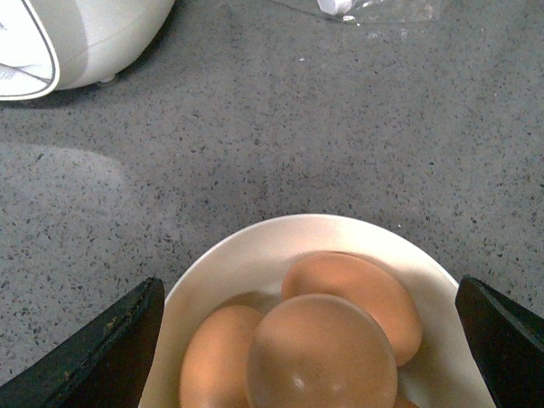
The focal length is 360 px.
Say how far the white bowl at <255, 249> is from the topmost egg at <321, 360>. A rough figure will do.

6 cm

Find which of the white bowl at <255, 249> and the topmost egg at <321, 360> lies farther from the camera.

the white bowl

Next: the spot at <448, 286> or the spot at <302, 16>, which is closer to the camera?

the spot at <448, 286>

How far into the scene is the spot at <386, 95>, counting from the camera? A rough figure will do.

25 cm

